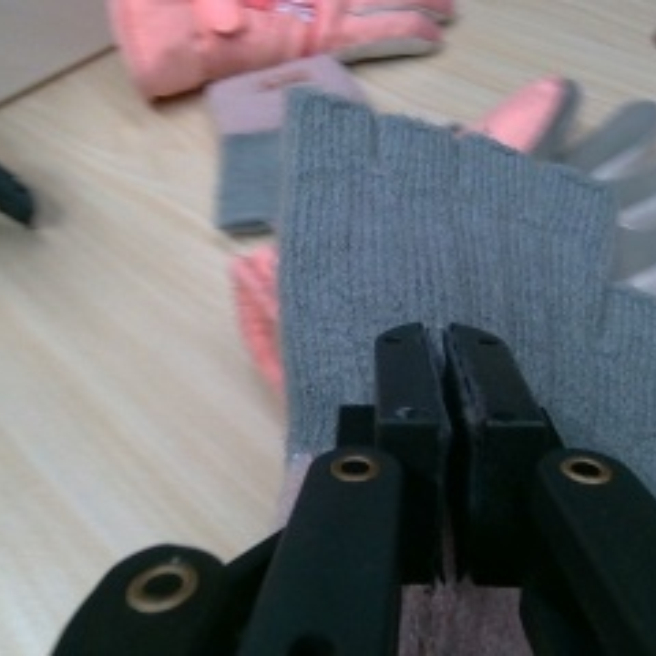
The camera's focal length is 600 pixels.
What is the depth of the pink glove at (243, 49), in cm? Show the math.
Actual size ≈ 17.9 cm
Edges: (121, 49), (433, 49)
Apparent size = 433 − 121 = 312 px
Depth = focal length × actual size / apparent size = 600 × 17.9 / 312 = 34.4 cm
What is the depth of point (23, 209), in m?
0.279
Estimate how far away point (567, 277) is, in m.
0.139
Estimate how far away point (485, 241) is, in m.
0.145
